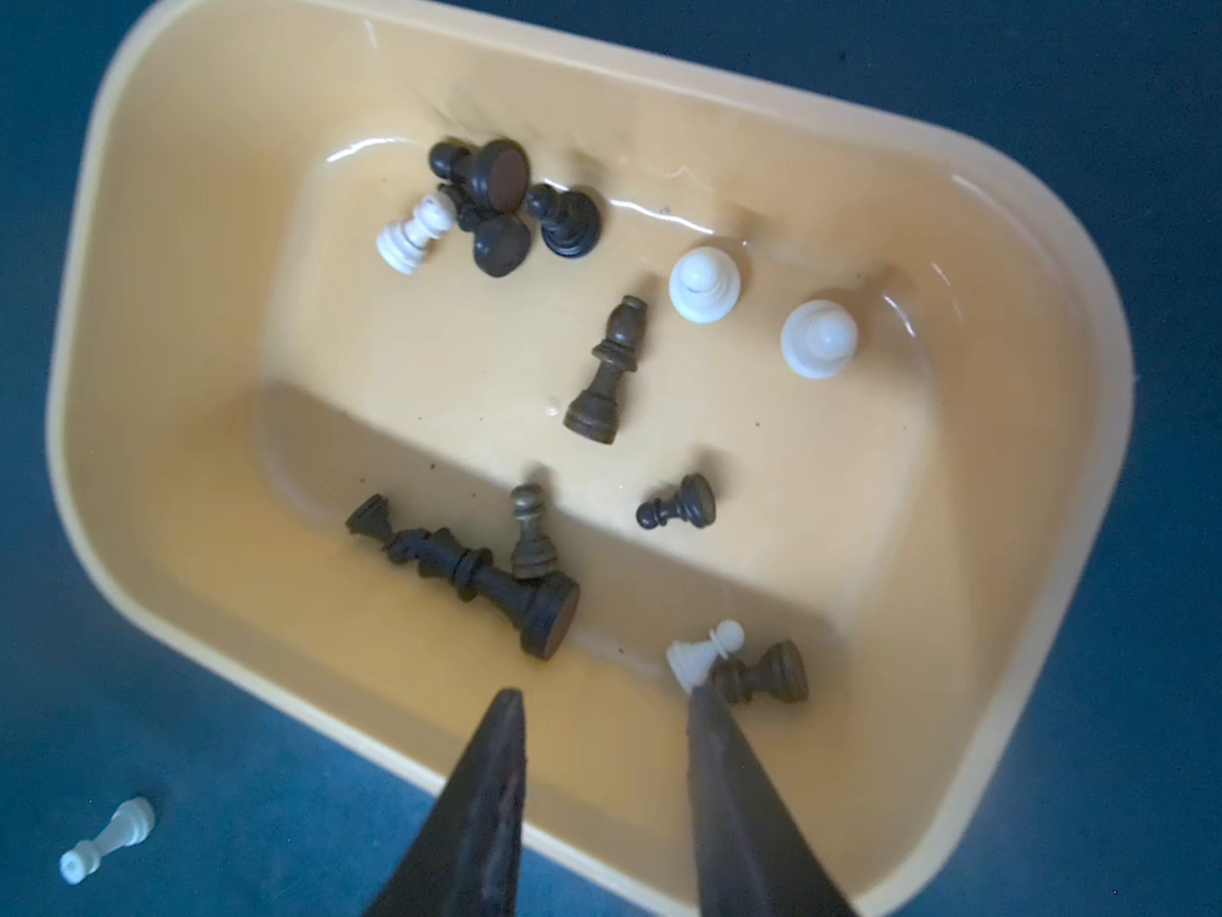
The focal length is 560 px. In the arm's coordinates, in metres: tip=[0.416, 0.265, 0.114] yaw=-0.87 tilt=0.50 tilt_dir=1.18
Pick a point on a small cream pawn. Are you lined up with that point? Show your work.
Small cream pawn: at (691, 658)
Going straight down, the gripper lands at: (657, 566)
Offset right in the image ≈ 0.012 m
Offset up in the image ≈ -0.025 m
Image right, in the arm's axes = (cos(yaw), sin(yaw)) = (cos(-0.87), sin(-0.87)) = (0.645, -0.764)
Image up, in the arm's axes = (-sin(yaw), cos(yaw)) = (0.764, 0.645)
Move = offset right × image right + offset up × image up = 0.012 × (0.645, -0.764) + (-0.025) × (0.764, 0.645) = (-0.011, -0.025) m
Target = tip + move = (0.416, 0.265) + (-0.011, -0.025) = (0.405, 0.240) m
Length of the move = √((-0.011)² + (-0.025)²) = 0.027 m
Lined up (within 0.02 m)? 0.027 ≥ 0.02, so no
